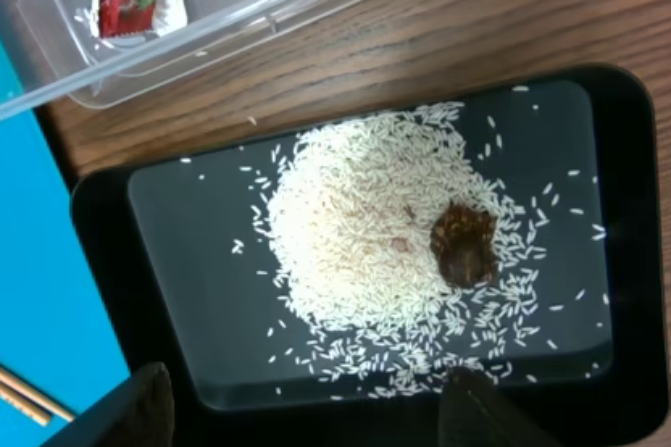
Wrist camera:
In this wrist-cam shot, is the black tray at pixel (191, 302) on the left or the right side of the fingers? left
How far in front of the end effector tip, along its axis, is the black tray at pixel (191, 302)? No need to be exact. around 190 mm
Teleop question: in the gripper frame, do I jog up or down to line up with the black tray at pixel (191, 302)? down
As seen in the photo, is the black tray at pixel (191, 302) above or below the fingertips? above
